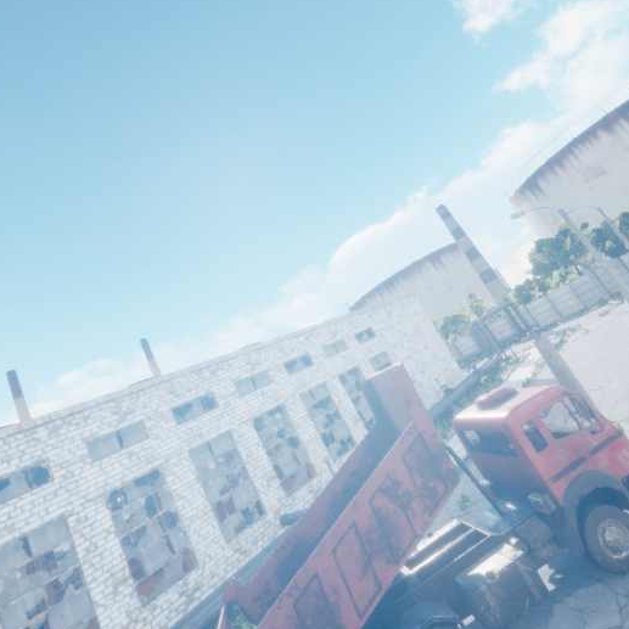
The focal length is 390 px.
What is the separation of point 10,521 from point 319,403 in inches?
1270

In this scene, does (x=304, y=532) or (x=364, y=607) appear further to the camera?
(x=304, y=532)

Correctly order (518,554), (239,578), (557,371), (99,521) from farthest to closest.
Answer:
(99,521), (239,578), (557,371), (518,554)

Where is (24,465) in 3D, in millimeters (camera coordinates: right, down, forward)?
(-12805, 6651, 16975)

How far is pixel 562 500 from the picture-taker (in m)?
8.73

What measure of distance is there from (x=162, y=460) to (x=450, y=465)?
16.8m

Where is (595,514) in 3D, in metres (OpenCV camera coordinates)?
(5.94, 4.22, 8.81)

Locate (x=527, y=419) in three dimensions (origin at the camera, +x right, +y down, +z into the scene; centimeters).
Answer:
(477, 234, 915)

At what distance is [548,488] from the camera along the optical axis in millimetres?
8816

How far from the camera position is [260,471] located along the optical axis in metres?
23.7

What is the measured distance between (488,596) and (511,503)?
283 centimetres

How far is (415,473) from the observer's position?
333 inches

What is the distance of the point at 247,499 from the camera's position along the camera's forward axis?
120ft

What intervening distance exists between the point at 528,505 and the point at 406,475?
3.46 metres

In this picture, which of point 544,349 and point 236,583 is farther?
point 544,349

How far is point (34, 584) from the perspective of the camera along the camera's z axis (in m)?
28.6

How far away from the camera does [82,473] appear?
18144 millimetres

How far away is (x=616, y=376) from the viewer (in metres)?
20.6

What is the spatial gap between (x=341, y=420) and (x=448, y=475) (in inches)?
856

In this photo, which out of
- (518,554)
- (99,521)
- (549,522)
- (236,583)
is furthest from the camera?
(99,521)

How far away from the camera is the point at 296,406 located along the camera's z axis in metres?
27.6

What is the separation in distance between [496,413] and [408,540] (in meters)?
3.68

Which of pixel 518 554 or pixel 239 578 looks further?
pixel 239 578
